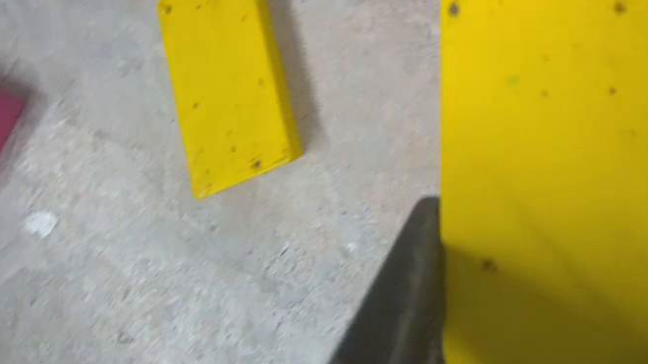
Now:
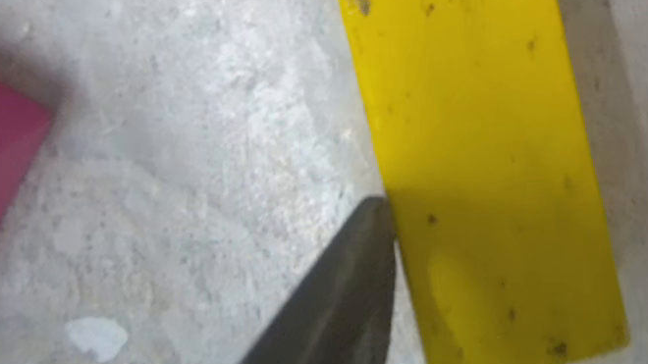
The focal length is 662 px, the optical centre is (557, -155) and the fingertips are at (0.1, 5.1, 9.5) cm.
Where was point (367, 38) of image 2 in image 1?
[168, 25]
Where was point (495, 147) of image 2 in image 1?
[226, 69]
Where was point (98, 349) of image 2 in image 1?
[40, 231]
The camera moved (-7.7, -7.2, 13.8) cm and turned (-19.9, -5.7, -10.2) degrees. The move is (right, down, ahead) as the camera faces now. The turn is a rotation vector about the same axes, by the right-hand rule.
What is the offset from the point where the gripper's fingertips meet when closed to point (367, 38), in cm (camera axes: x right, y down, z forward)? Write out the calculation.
Same point in image 1: (168, 25)
Lens distortion: small
Corrected for the turn = (168, 25) rotated by (19.9, 5.7, 10.2) degrees = (253, -272)
Shift in y = -272 - 38 = -310 px
Pixels from centre = -272 - (-155) = -117 px
Depth = (focal length * move down - pixels from centre * move ahead) / shift = (662 * (-7.2) - (-117) * 13.8) / (-310) = (-4766.4 - (-1614.6)) / (-310) = -3151.8 / (-310) = 10.2 cm
Right of the camera ~ -2.9 cm
Down from the camera ~ 2.8 cm
From the fingertips = (right, down, depth) - fingertips = (-2.9, 2.8, 10.2) - (0.1, 5.1, 9.5) = (-3.0, -2.3, 0.7) cm
Between the fingers? no
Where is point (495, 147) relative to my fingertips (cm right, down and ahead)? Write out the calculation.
Same point in image 1: (226, 69)
Lens distortion: small
Corrected for the turn = (226, 69) rotated by (19.9, 5.7, 10.2) degrees = (304, -223)
Shift in y = -223 - 147 = -370 px
Pixels from centre = -223 - (-155) = -68 px
Depth = (focal length * move down - pixels from centre * move ahead) / shift = (662 * (-7.2) - (-68) * 13.8) / (-370) = (-4766.4 - (-938.4)) / (-370) = -3828 / (-370) = 10.3 cm
Right of the camera ~ -1.0 cm
Down from the camera ~ 4.4 cm
From the fingertips = (right, down, depth) - fingertips = (-1.0, 4.4, 10.3) - (0.1, 5.1, 9.5) = (-1.1, -0.7, 0.8) cm
Between the fingers? maybe
